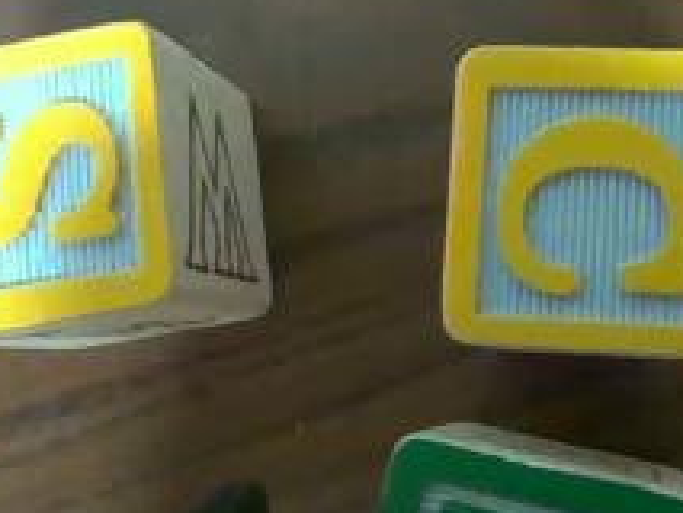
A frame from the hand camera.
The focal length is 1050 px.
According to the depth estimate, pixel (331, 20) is 13.9 centimeters from the camera.
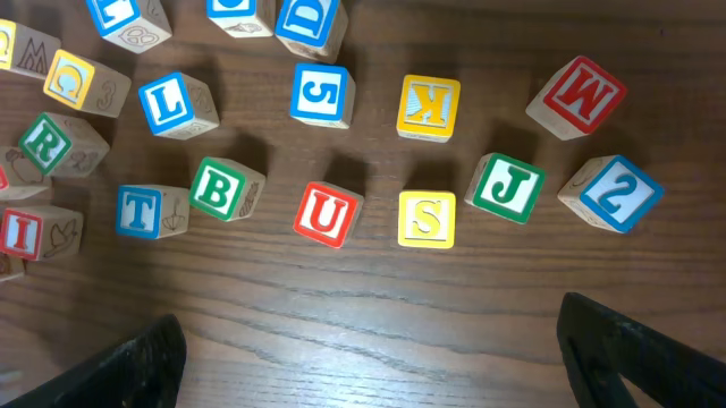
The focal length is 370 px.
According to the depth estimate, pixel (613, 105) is 18.1 centimeters from the camera.
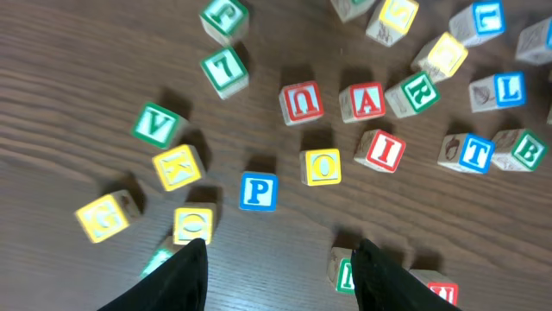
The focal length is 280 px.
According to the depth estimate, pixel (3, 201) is 24.0 centimeters from the camera.
